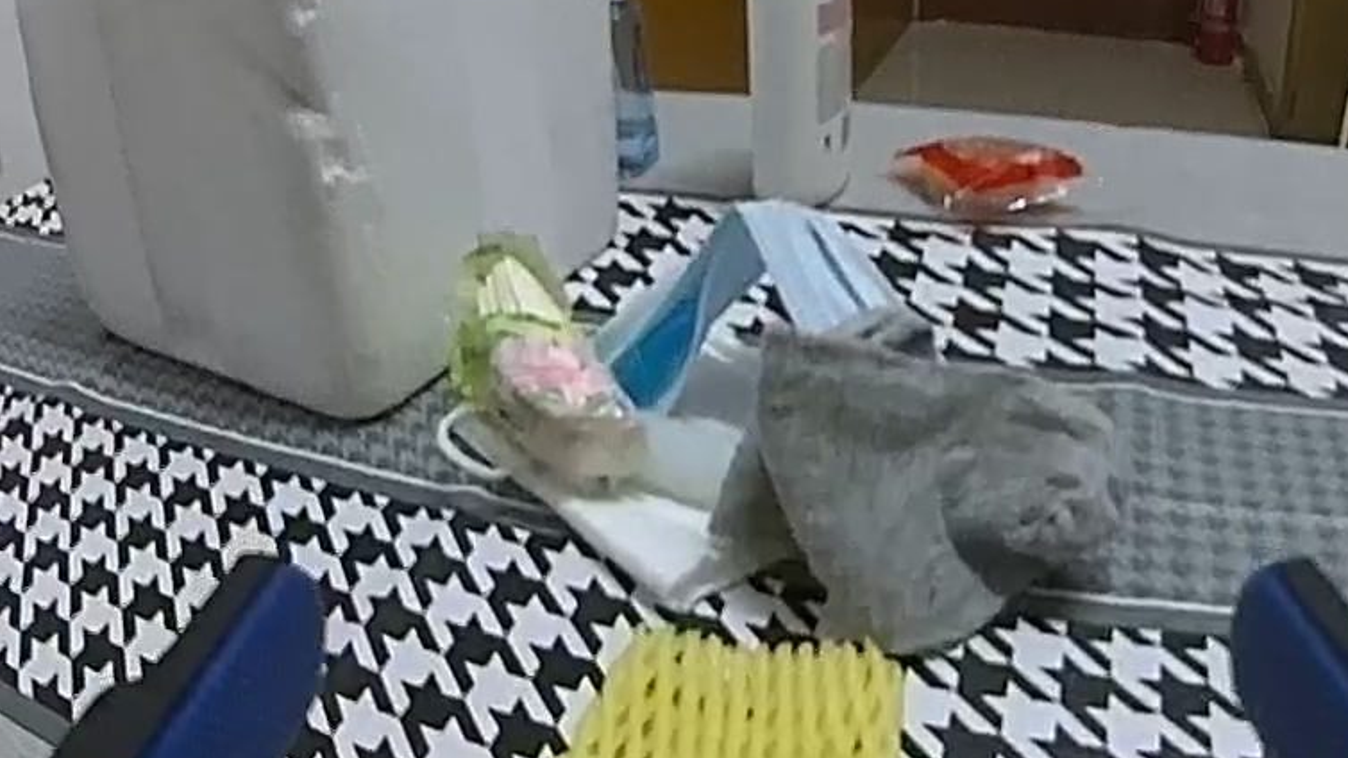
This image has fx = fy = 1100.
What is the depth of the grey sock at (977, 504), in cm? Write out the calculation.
True span ≈ 9.2 cm
Edges: (748, 440), (1109, 542)
Span in pixels = √((1109 − 748)² + (542 − 440)²) = 375 px
Distance = focal length × true span / span in pixels = 1100 × 9.2 / 375 = 27.0 cm
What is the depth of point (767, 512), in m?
0.274
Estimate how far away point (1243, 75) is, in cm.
343.0
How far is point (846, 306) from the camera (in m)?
0.316
